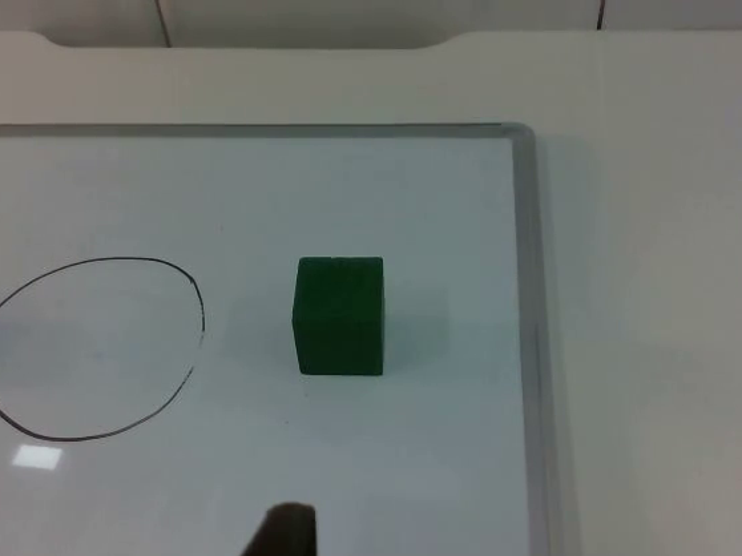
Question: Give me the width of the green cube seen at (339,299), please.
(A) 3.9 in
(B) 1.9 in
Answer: (B)

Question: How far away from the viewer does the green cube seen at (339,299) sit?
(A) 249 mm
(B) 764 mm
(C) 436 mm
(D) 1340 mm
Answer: (C)

